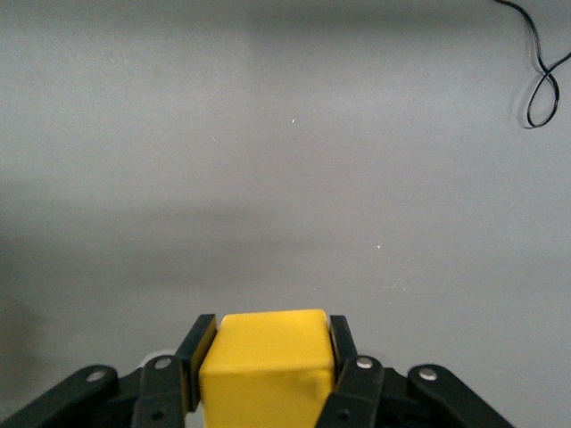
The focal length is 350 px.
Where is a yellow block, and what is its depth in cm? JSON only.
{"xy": [266, 374], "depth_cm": 12.1}
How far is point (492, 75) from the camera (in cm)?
47.2
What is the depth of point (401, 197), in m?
0.524
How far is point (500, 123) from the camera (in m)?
0.488
